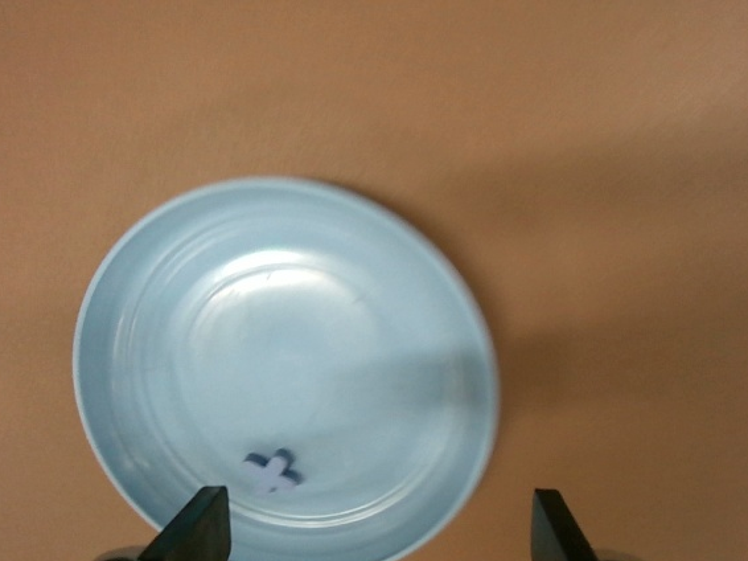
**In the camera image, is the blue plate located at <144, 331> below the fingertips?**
no

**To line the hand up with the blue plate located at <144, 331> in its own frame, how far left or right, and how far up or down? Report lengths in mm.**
left 123 millimeters / up 50 millimeters

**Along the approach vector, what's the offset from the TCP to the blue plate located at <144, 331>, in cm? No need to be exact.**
~9 centimeters

